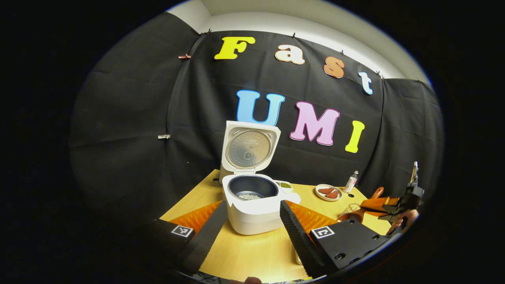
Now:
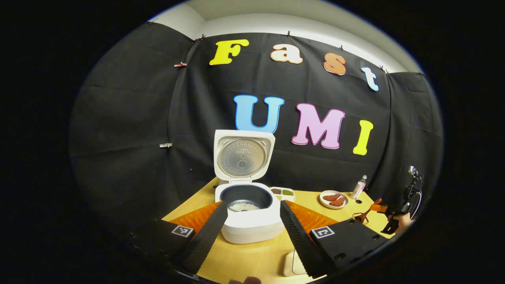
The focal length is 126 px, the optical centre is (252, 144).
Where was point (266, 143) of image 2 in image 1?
[273, 135]
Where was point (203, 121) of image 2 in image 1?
[204, 114]
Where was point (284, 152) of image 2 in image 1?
[282, 146]
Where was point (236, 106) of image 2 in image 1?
[239, 100]
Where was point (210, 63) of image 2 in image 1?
[215, 57]
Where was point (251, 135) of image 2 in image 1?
[259, 127]
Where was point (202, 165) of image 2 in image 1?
[200, 158]
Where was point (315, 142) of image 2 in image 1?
[311, 139]
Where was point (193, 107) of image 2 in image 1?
[195, 99]
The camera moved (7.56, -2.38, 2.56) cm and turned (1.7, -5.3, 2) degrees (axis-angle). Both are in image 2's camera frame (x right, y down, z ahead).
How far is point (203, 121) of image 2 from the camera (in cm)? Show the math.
Match in image 1: (204, 114)
Lens distortion: too large to triangulate
Estimated depth ≈ 81.2 cm
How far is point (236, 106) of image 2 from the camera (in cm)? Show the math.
Match in image 1: (239, 100)
Lens distortion: too large to triangulate
Estimated depth ≈ 77.1 cm
